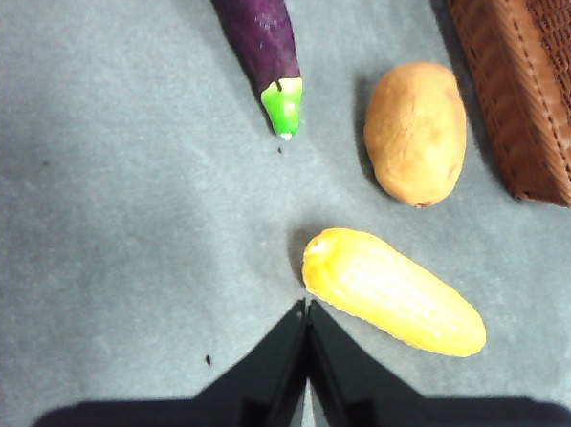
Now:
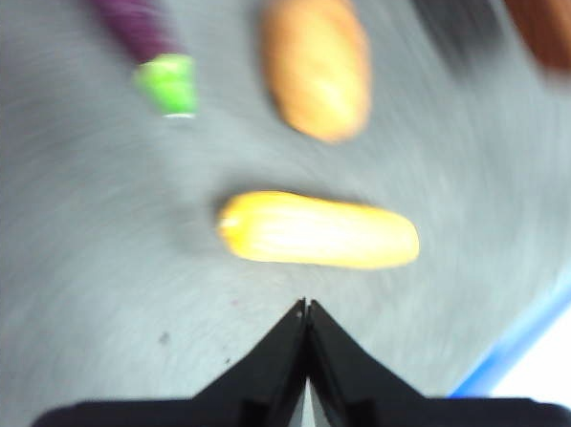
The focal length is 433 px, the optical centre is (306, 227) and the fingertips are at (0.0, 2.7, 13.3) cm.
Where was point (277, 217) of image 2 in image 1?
[369, 256]
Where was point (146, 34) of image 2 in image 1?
[277, 53]
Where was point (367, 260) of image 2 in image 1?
[430, 340]
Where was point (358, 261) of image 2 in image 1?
[420, 338]
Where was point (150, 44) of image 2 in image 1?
[278, 62]
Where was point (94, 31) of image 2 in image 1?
[219, 50]
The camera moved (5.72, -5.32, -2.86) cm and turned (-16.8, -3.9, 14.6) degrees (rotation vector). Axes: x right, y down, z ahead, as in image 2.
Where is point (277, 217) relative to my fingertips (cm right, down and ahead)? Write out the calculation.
In image 1: (369, 256)
Lens distortion: small
With the camera's turn undone = (369, 256) rotated by (16.8, 3.9, -14.6) degrees = (391, 106)
Disparity in x = 391 - 277 = 114 px
Pixels from centre = 391 - 306 = 85 px
Depth = (focal length · move right - pixels from centre · move ahead) / disparity = (433 · 5.72 - 85 · (-2.86)) / 114 = (2476.76 - (-243.1)) / 114 = 2719.86 / 114 = 23.9 cm
Right of the camera = (x - centre x) · depth / focal length = (277 - 306) · 23.9 / 433 = -1.6 cm
Down from the camera = (y - centre y) · depth / focal length = (217 - 227) · 23.9 / 433 = -0.6 cm
From the fingertips = (right, down, depth) - fingertips = (-1.6, -0.6, 23.9) - (0.0, 2.7, 13.3) = (-1.6, -3.3, 10.6) cm
Would closing now pinch that exact spot? no
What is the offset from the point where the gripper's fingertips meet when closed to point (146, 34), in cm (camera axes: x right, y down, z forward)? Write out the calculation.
In image 1: (277, 53)
Lens distortion: small
With the camera's turn undone = (277, 53) rotated by (16.8, 3.9, -14.6) degrees = (235, -104)
Disparity in y = -104 - 34 = -138 px
Pixels from centre = -104 - 227 = -331 px
Depth = (focal length · move down - pixels from centre · move ahead) / disparity = (433 · (-5.32) - (-331) · (-2.86)) / (-138) = (-2303.56 - 946.66) / (-138) = -3250.22 / (-138) = 23.6 cm
Right of the camera ≈ -8.6 cm
Down from the camera ≈ -10.4 cm
From the fingertips = (right, down, depth) - fingertips = (-8.6, -10.4, 23.6) - (0.0, 2.7, 13.3) = (-8.6, -13.1, 10.3) cm
Would closing now pinch that exact spot? no
